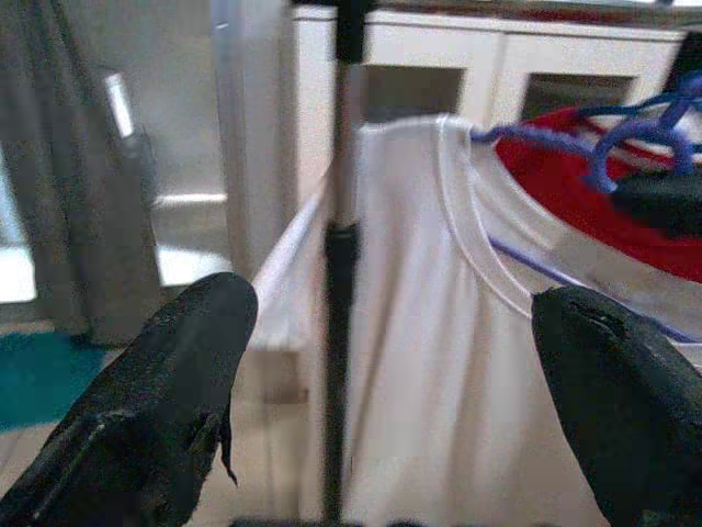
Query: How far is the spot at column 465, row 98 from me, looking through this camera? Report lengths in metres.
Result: 0.817m
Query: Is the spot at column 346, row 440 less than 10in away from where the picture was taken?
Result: no
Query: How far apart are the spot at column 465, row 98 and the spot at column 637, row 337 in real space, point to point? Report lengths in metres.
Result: 0.825m
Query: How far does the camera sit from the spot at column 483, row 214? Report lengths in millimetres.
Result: 345mm
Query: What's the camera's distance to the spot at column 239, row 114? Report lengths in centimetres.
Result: 110.7cm
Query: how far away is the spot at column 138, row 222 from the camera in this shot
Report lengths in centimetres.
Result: 100.6cm
